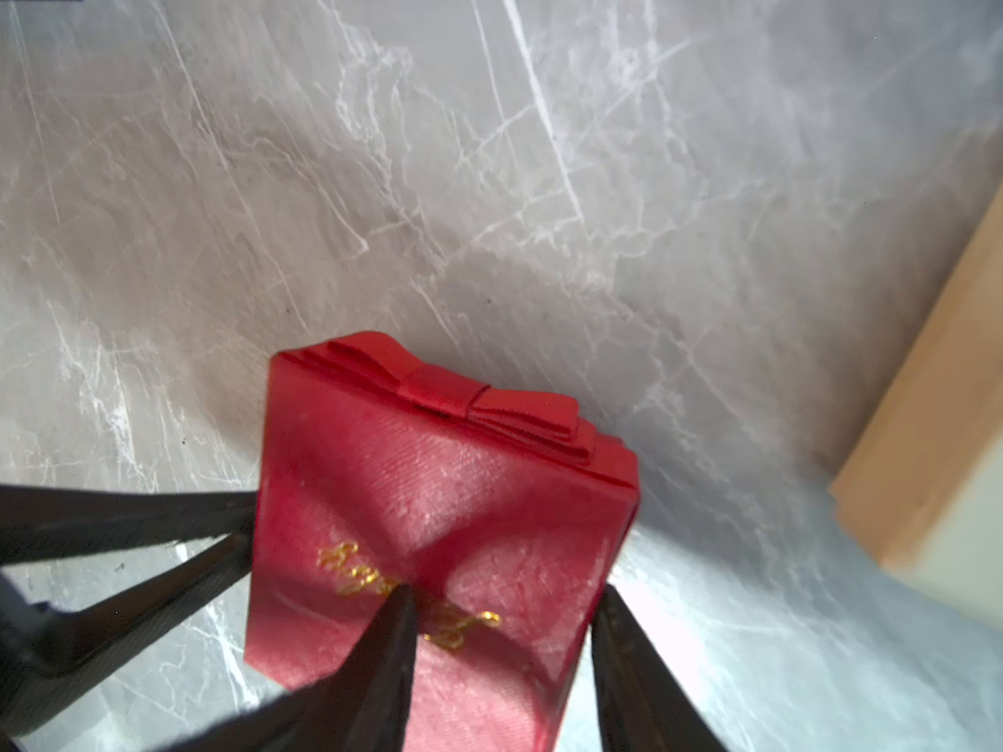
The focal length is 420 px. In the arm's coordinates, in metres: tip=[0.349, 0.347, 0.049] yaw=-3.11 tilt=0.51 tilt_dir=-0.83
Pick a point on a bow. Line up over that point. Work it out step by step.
Bow: pixel (551, 440)
Going straight down, the gripper lands at: (505, 607)
Error right in the picture ≈ 0.011 m
Error up in the picture ≈ 0.039 m
Picture right, in the arm's axes = (cos(yaw), sin(yaw)) = (cos(-3.11), sin(-3.11)) = (-1.000, -0.032)
Picture up, in the arm's axes = (-sin(yaw), cos(yaw)) = (0.032, -1.000)
Move = error right * picture right + error up * picture up = 0.011 * (-1.000, -0.032) + 0.039 * (0.032, -1.000) = (-0.010, -0.039) m
Goal = tip + move = (0.349, 0.347) + (-0.010, -0.039) = (0.339, 0.308) m
Length of the move = sqrt((-0.010)^2 + (-0.039)^2) = 0.040 m
Lined up before moving (within 0.02 m)? 0.040 >= 0.02, so no
